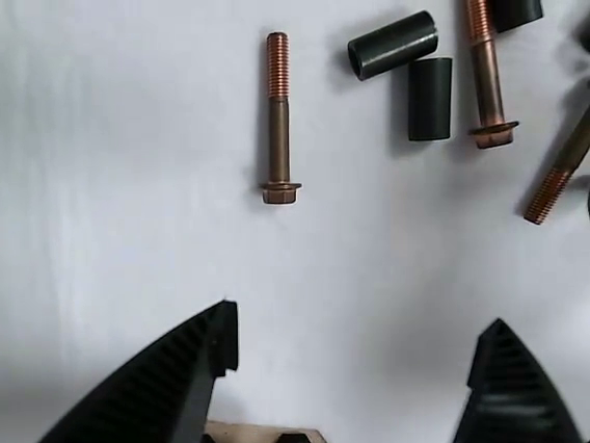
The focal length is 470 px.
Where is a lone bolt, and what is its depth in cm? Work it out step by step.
Pixel: (279, 115)
Edges: (281, 32), (281, 204)
Size in pixels = 204 − 32 = 172 px
Real size ≈ 7.5 cm
Depth = focal length × real size / size in pixels = 470 × 7.5 / 172 = 20.5 cm
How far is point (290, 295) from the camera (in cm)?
23.8
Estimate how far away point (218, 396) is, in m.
0.251
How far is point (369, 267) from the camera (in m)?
0.235
